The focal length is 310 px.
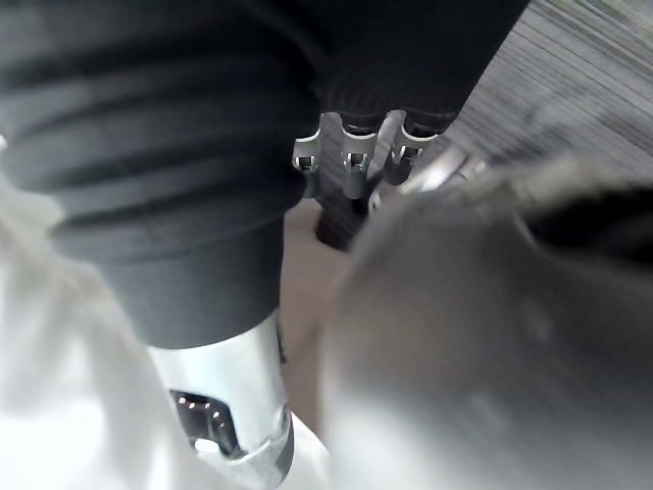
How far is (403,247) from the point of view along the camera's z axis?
0.402ft

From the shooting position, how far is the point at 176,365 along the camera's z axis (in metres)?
0.062

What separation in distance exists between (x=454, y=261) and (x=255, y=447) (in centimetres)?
9.0

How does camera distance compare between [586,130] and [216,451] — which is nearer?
[216,451]

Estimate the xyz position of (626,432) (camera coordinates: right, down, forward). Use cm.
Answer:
(7.2, 4.1, 7.1)

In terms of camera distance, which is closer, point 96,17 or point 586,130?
point 96,17

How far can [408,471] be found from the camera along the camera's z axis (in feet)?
0.261

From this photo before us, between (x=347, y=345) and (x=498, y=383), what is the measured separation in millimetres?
44

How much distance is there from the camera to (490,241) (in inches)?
4.81

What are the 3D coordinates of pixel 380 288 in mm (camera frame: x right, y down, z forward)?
(22, 12, 114)

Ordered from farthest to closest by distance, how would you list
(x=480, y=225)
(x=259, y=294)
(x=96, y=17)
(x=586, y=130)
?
(x=586, y=130), (x=480, y=225), (x=259, y=294), (x=96, y=17)

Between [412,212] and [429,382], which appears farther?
[412,212]

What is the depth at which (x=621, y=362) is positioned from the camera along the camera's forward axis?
82 mm

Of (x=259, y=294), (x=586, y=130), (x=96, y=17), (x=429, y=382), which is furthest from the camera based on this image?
(x=586, y=130)

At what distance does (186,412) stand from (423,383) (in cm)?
6.3

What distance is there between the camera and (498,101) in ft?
2.022

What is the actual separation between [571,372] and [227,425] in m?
0.091

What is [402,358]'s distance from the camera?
0.095m

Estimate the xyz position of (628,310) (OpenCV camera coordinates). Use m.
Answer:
(0.092, 0.016, 0.091)

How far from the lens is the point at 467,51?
0.078 metres

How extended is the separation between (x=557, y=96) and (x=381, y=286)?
704mm

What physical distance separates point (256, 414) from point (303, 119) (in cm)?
6.2

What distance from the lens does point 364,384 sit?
9.3 cm
